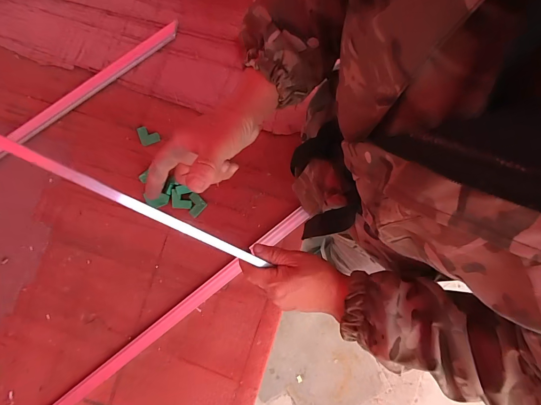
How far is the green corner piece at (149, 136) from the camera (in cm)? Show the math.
Endpoints: (142, 126), (149, 145)
Real span ≈ 4.5 cm
Span in pixels = sqrt((149 - 142)^2 + (145 - 126)^2) = 20 px
Focal length ≈ 310 px
Depth = focal length * real span / span in pixels = 310 * 4.5 / 20 = 69.8 cm
